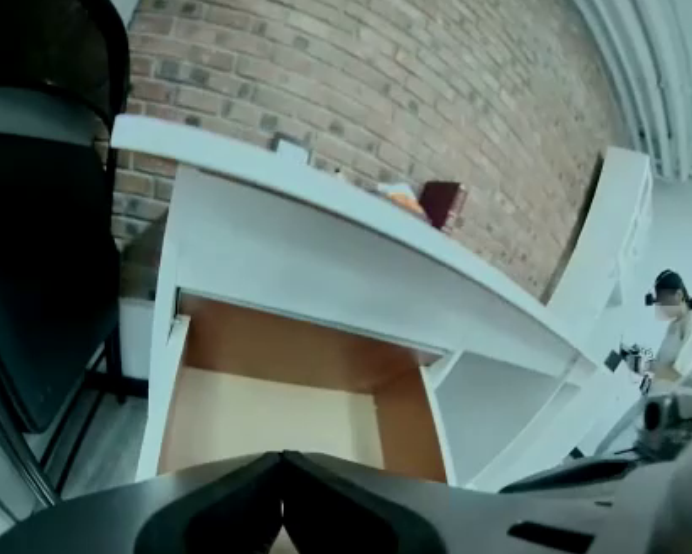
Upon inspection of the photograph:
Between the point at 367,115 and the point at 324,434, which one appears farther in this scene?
the point at 367,115

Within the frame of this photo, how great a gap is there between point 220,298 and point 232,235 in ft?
0.158

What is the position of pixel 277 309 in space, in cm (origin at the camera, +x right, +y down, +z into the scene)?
(-5.3, 2.5, 19.4)

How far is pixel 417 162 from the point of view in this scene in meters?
0.786

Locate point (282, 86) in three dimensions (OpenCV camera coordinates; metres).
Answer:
(-0.126, -0.462, 0.548)

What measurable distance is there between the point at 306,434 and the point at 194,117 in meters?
0.675

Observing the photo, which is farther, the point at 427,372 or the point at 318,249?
the point at 427,372

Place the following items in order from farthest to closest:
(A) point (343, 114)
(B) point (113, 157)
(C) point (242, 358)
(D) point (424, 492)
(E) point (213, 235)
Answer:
(A) point (343, 114)
(B) point (113, 157)
(C) point (242, 358)
(E) point (213, 235)
(D) point (424, 492)

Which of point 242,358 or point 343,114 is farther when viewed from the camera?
point 343,114

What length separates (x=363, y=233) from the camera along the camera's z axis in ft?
0.618

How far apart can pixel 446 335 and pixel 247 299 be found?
0.213m

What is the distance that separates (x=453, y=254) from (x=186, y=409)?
10.82 inches

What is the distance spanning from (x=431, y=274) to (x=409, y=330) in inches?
2.33

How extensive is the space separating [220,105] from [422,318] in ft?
2.027

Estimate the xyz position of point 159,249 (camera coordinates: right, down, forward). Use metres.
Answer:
(-0.460, -0.088, 0.537)

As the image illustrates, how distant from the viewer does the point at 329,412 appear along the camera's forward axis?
0.299 m

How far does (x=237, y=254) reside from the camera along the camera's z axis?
160mm

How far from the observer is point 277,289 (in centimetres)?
18.1

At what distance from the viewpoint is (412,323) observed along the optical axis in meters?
0.247

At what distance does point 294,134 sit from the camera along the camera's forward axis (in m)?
0.609

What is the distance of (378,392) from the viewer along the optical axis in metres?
0.349

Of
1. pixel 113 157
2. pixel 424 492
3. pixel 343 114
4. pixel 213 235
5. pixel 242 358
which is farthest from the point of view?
pixel 343 114

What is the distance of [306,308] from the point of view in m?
0.197
